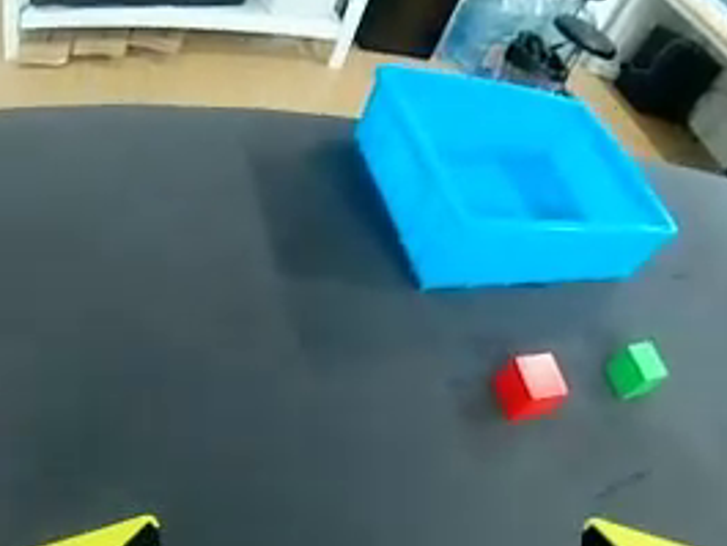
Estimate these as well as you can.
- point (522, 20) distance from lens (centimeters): 209.8
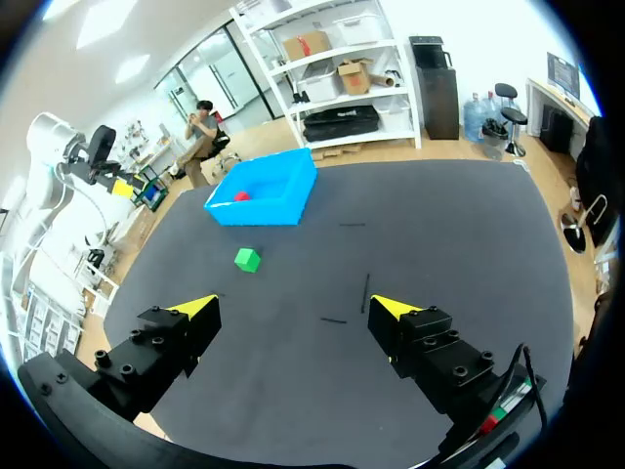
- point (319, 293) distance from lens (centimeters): 28.6
